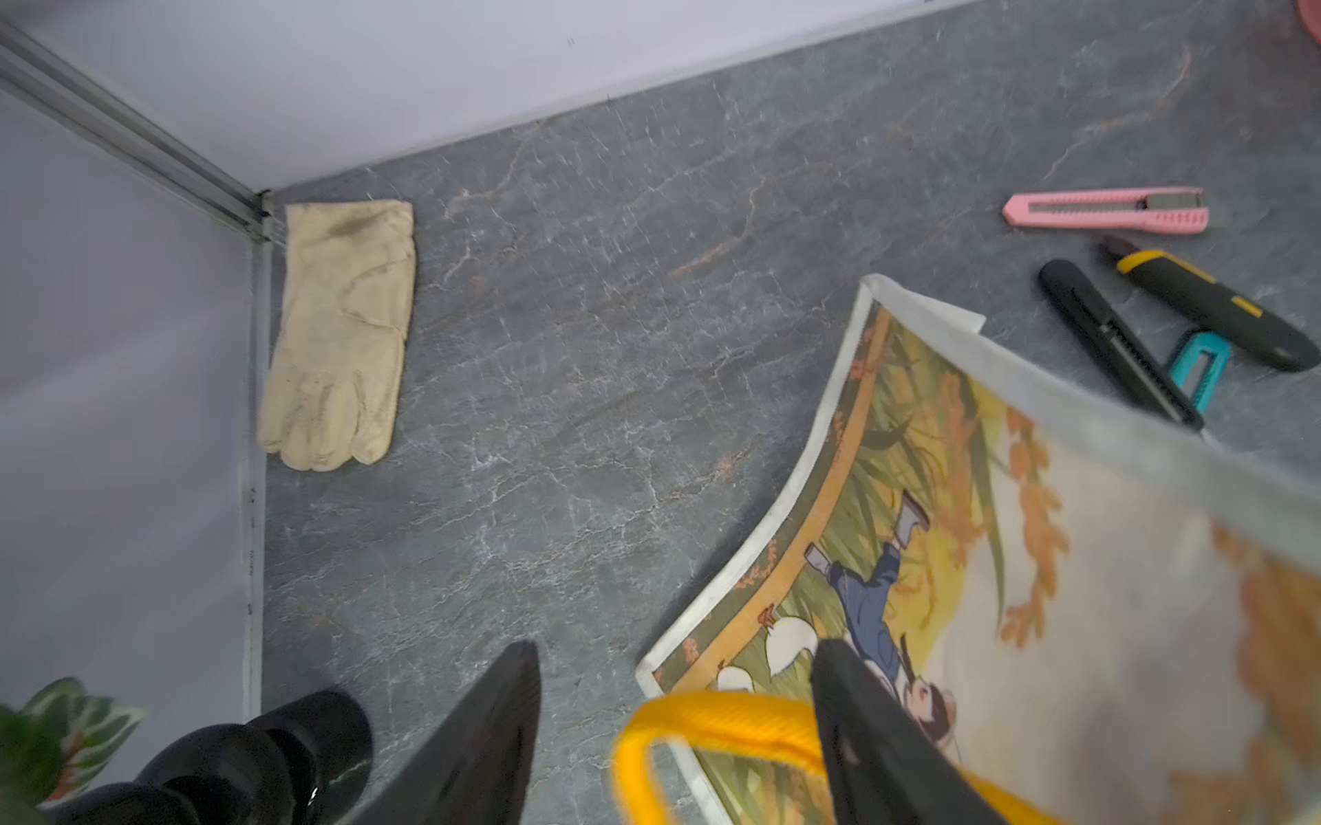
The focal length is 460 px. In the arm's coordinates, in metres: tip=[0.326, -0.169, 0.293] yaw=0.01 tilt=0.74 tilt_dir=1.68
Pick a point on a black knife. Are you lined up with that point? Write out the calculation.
Black knife: pixel (1119, 346)
Where the gripper would land, going straight down: (699, 574)
Error right in the picture ≈ 0.319 m
Error up in the picture ≈ 0.153 m
Picture right, in the arm's axes = (cos(yaw), sin(yaw)) = (cos(0.01), sin(0.01)) = (1.000, 0.010)
Picture up, in the arm's axes = (-sin(yaw), cos(yaw)) = (-0.010, 1.000)
Move = error right * picture right + error up * picture up = 0.319 * (1.000, 0.010) + 0.153 * (-0.010, 1.000) = (0.317, 0.156) m
Goal = tip + move = (0.326, -0.169) + (0.317, 0.156) = (0.643, -0.013) m
Length of the move = sqrt(0.317^2 + 0.156^2) = 0.353 m
Lined up (within 0.02 m)? 0.353 >= 0.02, so no
